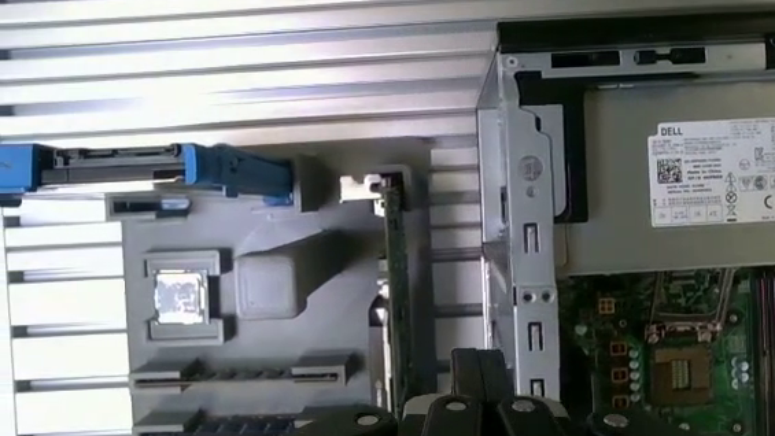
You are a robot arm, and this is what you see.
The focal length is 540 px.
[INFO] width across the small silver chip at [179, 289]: 1.4 inches.
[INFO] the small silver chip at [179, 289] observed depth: 14.4 inches.
